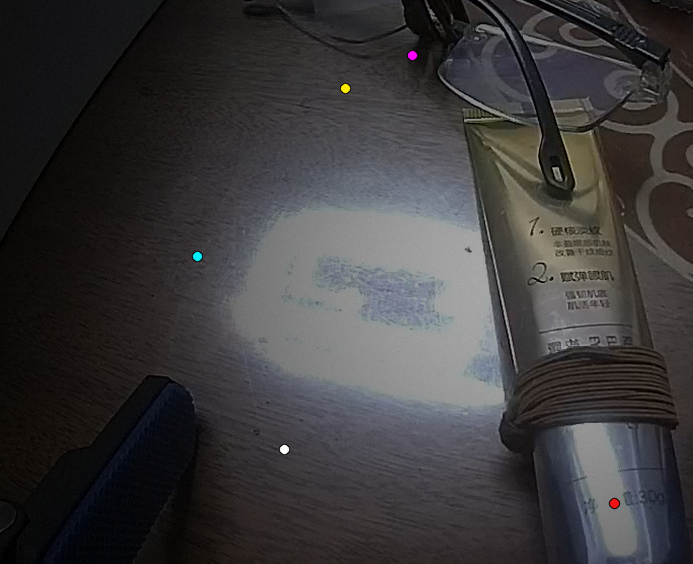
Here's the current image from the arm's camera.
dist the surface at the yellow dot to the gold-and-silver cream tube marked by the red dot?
121mm
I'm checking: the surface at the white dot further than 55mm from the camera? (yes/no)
Yes
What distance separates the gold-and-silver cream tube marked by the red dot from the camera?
81mm
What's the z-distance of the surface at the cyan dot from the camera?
140mm
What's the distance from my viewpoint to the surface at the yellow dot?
159mm
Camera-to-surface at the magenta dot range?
162mm
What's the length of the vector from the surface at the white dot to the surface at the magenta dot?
108mm
